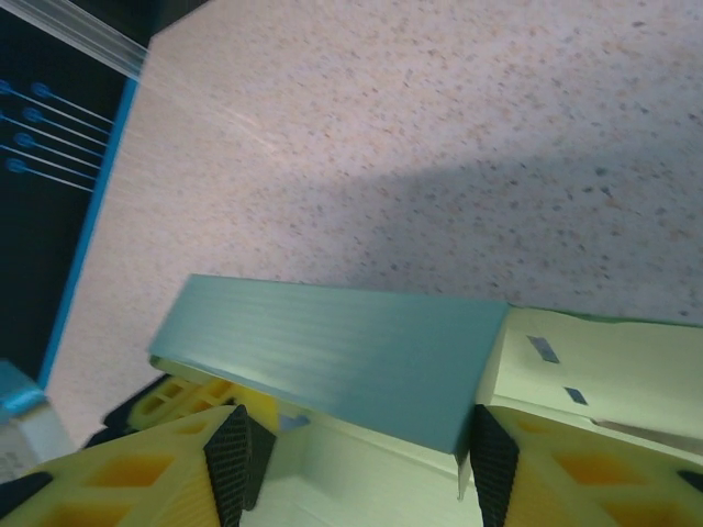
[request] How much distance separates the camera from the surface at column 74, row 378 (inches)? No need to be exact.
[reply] Approx. 20 in
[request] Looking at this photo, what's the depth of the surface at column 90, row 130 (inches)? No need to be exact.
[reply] Approx. 25 in
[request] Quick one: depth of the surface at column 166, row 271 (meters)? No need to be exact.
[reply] Approx. 0.41 m
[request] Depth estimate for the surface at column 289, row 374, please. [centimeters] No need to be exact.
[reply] Approx. 12 cm
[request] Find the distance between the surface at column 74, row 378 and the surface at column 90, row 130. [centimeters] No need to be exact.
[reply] Approx. 36 cm
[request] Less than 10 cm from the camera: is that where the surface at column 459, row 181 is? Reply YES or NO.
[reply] NO
